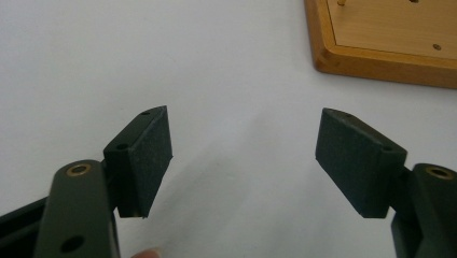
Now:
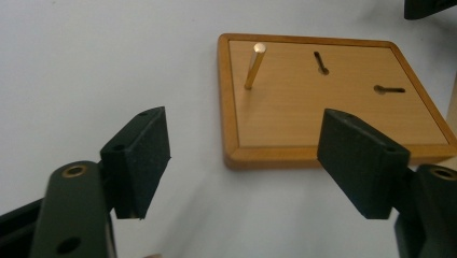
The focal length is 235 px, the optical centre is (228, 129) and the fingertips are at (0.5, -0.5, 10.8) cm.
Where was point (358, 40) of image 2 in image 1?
out of view
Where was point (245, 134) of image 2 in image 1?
[340, 37]
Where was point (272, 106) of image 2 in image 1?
[364, 21]
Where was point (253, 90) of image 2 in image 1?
[346, 7]
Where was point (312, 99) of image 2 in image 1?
[402, 19]
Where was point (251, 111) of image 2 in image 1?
[345, 21]
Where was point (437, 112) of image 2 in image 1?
out of view
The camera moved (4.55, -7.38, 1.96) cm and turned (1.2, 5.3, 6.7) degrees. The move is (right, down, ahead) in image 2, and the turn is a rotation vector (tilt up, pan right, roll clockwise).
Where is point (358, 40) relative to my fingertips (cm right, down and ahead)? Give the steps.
In image 1: out of view, so can't triangulate
Estimated depth ≈ 21.7 cm
Right of the camera = (x − centre x) × depth / focal length = (358 − 228) × 21.7 / 235 = 12.0 cm
Down from the camera = (y − centre y) × depth / focal length = (40 − 129) × 21.7 / 235 = -8.2 cm
Offset = (right, down, depth) − fingertips = (12.0, -8.2, 21.7) − (0.5, -0.5, 10.8) = (11.5, -7.7, 10.9) cm
Between the fingers? no
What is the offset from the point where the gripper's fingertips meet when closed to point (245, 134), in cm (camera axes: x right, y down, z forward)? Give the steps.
In image 1: (340, 37)
Lens distortion: small
With the camera's turn undone = (340, 37) rotated by (-1.2, -5.3, -6.7) degrees = (303, 35)
Shift in y = 35 − 134 = -99 px
Pixels from centre = 35 − 129 = -94 px
Depth = (focal length × move down − pixels from centre × move ahead) / shift = (235 × (-7.38) − (-94) × 1.96) / (-99) = (-1734.3 − (-184.24)) / (-99) = -1550.06 / (-99) = 15.7 cm
Right of the camera = (x − centre x) × depth / focal length = (245 − 228) × 15.7 / 235 = 1.1 cm
Down from the camera = (y − centre y) × depth / focal length = (134 − 129) × 15.7 / 235 = 0.3 cm
Offset = (right, down, depth) − fingertips = (1.1, 0.3, 15.7) − (0.5, -0.5, 10.8) = (0.6, 0.8, 4.9) cm
Between the fingers? no
